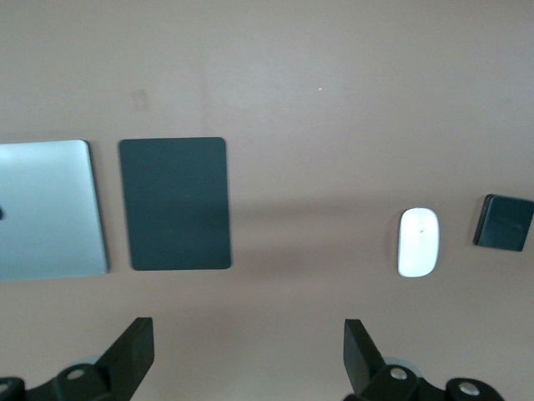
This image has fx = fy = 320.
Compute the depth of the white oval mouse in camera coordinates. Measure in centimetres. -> Around 49.8 cm.
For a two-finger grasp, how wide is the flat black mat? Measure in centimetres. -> Around 16.0 cm.
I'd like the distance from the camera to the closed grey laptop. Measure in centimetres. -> Around 49.1 cm.
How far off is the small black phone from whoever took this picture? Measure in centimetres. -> Around 50.4 cm.
